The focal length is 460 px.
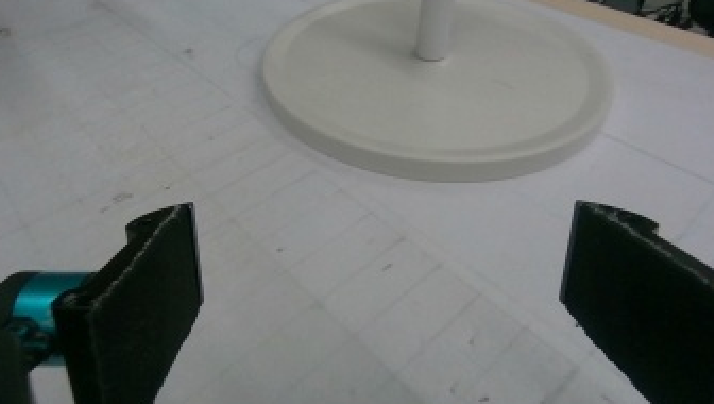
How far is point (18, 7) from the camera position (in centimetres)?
36.9

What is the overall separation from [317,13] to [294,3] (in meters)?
0.055

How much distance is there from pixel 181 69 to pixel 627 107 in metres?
0.271

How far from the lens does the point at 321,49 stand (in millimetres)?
292

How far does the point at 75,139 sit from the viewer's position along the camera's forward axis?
0.241 m

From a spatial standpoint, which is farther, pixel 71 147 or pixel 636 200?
pixel 71 147

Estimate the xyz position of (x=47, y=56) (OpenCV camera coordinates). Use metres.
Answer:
(-0.214, -0.101, 0.308)

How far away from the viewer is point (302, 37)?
12.02 inches

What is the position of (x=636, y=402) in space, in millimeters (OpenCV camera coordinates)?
(87, 63, 147)

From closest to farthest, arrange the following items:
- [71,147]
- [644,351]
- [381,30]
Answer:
[644,351], [71,147], [381,30]

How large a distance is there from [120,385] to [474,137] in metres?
0.194

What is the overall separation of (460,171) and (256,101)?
12.8cm

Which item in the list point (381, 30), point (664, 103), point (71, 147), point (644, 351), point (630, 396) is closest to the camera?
point (644, 351)

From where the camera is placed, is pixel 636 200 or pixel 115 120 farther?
pixel 115 120

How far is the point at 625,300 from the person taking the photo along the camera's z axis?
0.085 metres

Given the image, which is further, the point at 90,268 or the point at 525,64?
the point at 525,64

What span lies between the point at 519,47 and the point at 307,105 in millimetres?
144

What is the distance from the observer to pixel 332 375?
151mm

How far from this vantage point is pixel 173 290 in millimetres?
88

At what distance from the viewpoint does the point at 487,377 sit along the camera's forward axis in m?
0.152

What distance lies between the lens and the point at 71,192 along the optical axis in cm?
21.1

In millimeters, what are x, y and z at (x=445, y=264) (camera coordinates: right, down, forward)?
(35, 25, 186)

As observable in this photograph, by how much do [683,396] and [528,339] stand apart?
91 mm
